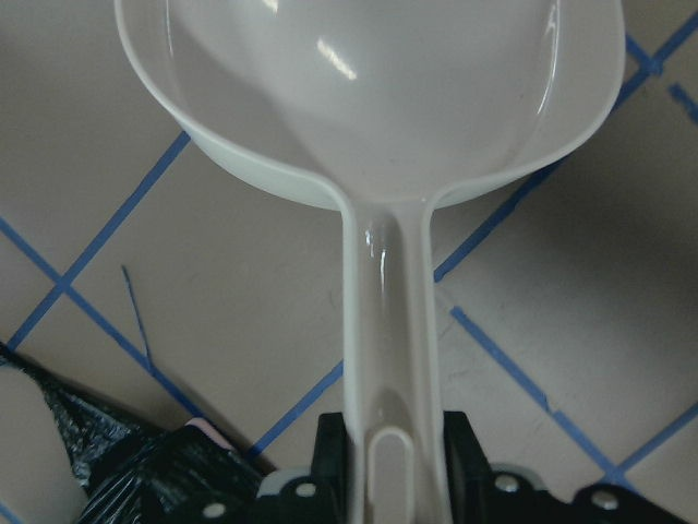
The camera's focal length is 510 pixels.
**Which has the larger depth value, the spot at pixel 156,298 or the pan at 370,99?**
The spot at pixel 156,298

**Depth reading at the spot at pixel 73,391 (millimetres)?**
Approximately 485 millimeters

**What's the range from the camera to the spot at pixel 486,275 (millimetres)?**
Approximately 431 millimeters

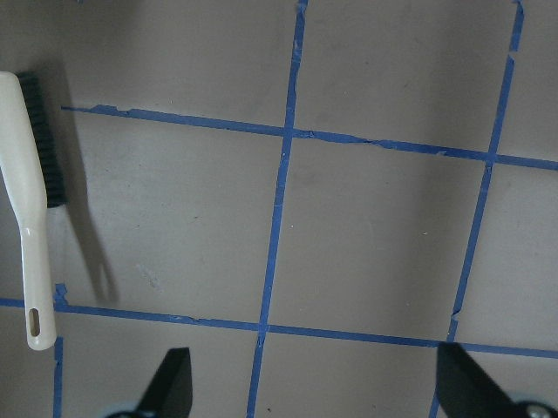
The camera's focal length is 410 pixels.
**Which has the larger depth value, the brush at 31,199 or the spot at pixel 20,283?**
The spot at pixel 20,283

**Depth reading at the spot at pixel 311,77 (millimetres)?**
Approximately 446 millimeters

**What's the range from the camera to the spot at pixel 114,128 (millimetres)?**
Approximately 451 millimeters

